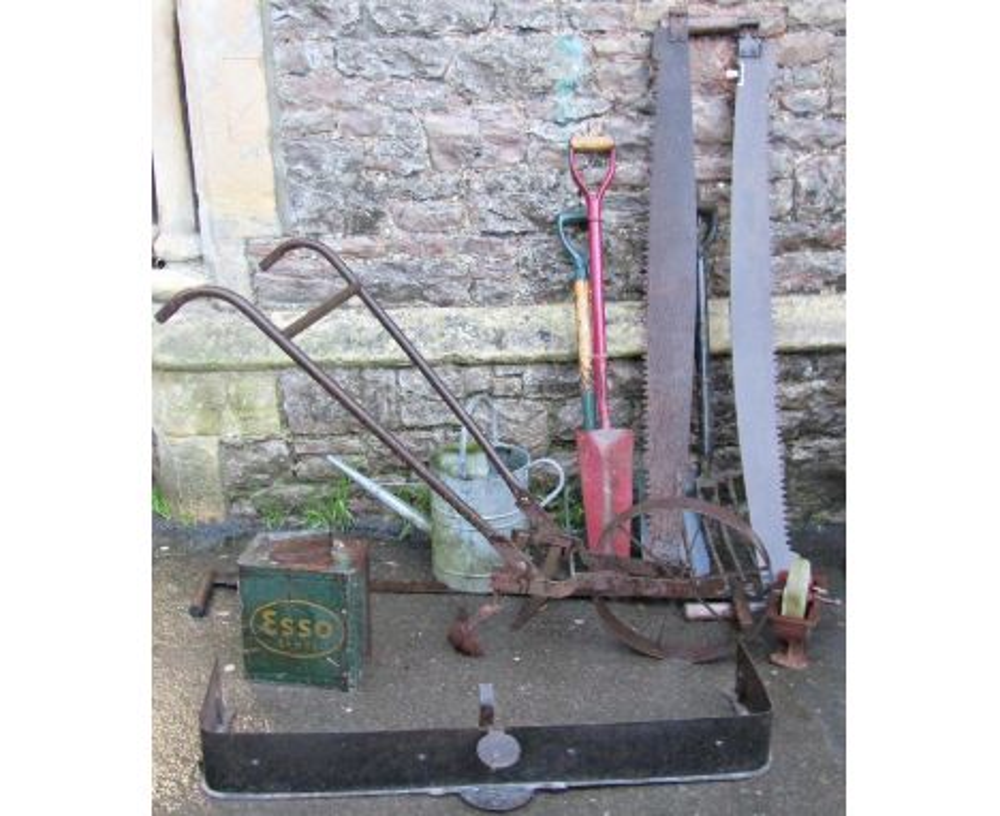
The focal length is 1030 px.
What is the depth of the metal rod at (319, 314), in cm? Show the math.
Edge pixels: (284, 335), (355, 287)
Physical span ~ 26.1 cm
Apparent span = sqrt((355 - 284)**2 + (335 - 287)**2) = 86 px
Distance from the camera = focal length * physical span / apparent span = 1030 * 26.1 / 86 = 312.6 cm
